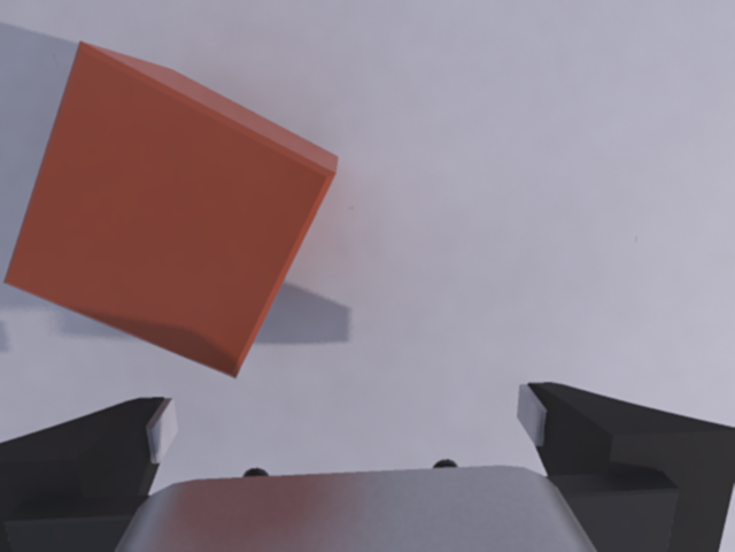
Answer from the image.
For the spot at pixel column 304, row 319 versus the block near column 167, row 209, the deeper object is the spot at pixel column 304, row 319.
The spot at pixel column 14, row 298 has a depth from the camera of 153 mm.
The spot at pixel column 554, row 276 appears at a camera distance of 159 mm.
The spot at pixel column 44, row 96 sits 135 mm from the camera.
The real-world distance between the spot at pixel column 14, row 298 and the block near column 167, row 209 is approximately 95 mm.
